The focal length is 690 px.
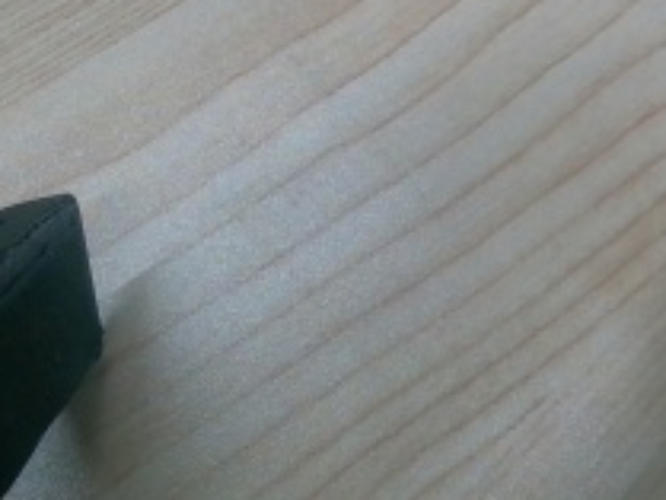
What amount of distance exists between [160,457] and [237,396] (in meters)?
0.01

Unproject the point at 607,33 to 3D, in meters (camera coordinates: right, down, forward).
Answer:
(0.046, -0.037, 0.113)

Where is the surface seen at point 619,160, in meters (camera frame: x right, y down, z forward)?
(0.045, -0.014, 0.105)

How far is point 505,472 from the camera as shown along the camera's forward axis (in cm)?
9.0

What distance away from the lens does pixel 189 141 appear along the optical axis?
111 millimetres

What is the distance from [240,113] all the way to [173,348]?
0.127ft

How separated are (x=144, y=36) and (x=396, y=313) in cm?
6.4

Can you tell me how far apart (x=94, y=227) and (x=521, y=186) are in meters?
0.07

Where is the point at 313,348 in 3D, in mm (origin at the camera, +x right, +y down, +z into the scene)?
(-3, 14, 98)

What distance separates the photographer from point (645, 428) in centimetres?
9.1

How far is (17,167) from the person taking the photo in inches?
4.40

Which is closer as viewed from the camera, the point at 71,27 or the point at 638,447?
the point at 638,447

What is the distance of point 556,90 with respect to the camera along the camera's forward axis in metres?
0.11

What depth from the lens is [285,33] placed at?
0.12 m

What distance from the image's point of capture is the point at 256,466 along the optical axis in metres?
0.09

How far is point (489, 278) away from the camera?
100mm

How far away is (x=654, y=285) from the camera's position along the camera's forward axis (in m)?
0.10

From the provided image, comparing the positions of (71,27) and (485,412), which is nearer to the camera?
(485,412)

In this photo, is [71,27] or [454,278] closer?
[454,278]

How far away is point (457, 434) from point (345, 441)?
0.01m
